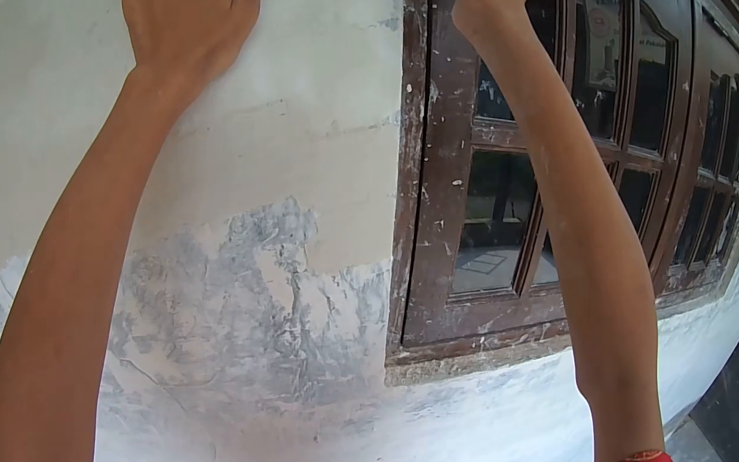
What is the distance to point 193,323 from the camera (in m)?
0.34

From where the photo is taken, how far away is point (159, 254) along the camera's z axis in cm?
29.9

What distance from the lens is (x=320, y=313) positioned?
372 millimetres

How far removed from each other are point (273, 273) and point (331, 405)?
21.1 cm

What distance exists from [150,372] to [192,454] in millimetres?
195

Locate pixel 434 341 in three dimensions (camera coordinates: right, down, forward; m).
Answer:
(0.090, 0.147, 0.477)

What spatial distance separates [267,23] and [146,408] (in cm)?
46.5

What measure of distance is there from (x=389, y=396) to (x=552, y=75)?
0.42m

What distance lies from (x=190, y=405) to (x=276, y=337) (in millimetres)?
166

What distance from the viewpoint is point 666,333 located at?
0.65 m

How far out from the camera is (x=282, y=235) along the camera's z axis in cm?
32.6

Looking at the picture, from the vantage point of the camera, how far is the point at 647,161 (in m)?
0.44

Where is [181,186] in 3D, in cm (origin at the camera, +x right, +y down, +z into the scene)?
(-15.7, -4.2, 28.2)

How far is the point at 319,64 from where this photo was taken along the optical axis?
0.27 m

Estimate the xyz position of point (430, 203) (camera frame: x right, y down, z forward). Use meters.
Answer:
(0.064, -0.029, 0.387)

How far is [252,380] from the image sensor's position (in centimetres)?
38.9

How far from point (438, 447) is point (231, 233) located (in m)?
0.52

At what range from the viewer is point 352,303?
0.38m
